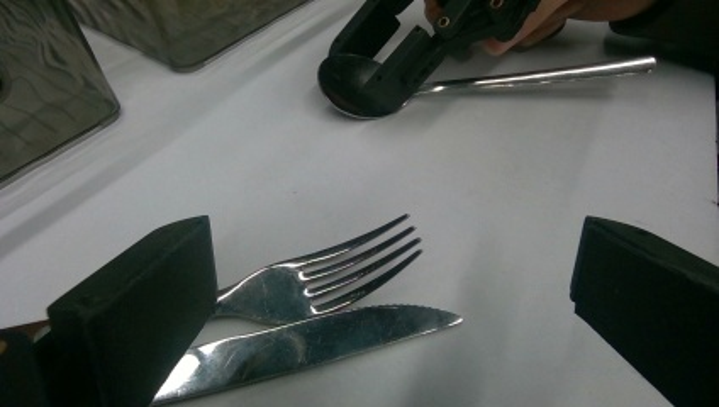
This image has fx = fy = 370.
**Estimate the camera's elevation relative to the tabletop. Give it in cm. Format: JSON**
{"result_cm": 12.6}

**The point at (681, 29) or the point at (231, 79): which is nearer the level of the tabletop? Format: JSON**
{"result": "point at (231, 79)"}

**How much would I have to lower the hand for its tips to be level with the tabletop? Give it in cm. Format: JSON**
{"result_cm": 3.2}

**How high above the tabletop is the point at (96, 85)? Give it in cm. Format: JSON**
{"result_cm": 1.9}

